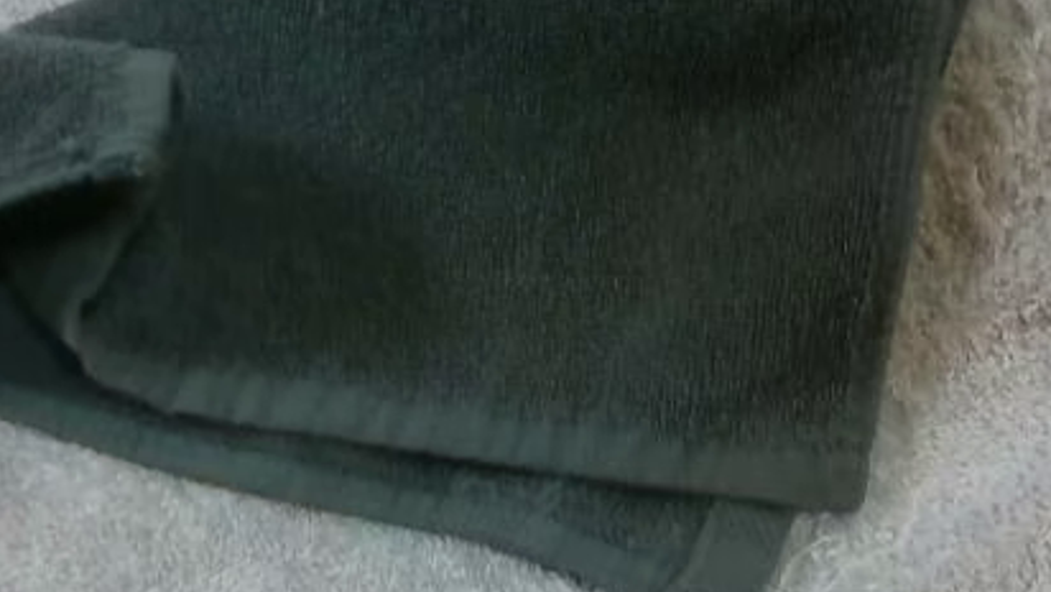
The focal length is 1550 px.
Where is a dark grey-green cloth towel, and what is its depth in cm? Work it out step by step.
Location: (470, 200)
Edge pixels: (68, 5), (915, 213)
Size in the image = sqrt((915 - 68)^2 + (213 - 5)^2) = 872 px
Actual size ≈ 19.4 cm
Distance = focal length * actual size / size in the image = 1550 * 19.4 / 872 = 34.5 cm
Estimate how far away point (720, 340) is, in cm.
33.5
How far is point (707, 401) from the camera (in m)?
0.332
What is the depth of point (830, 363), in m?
0.336
